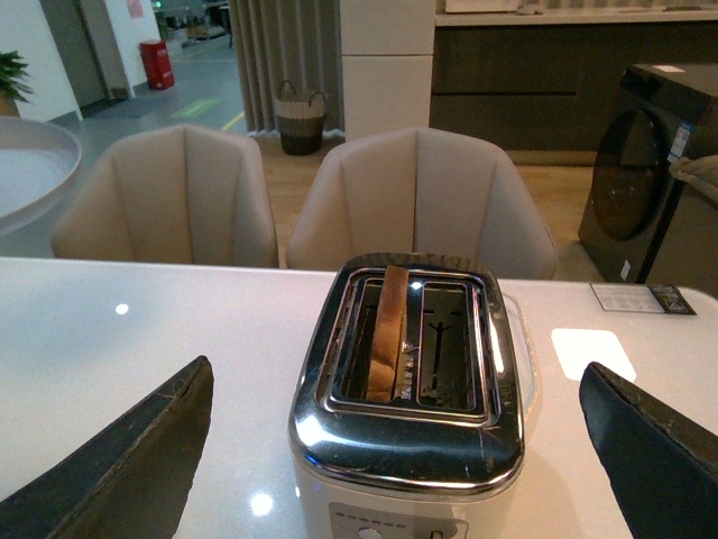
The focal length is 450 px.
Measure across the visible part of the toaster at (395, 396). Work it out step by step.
Real size ≈ 15.0 cm
Edge pixels: (295, 396), (521, 396)
Size in the image = 521 - 295 = 226 px
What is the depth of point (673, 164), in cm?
155.8
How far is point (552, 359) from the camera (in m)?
0.594
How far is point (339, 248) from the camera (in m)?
0.872
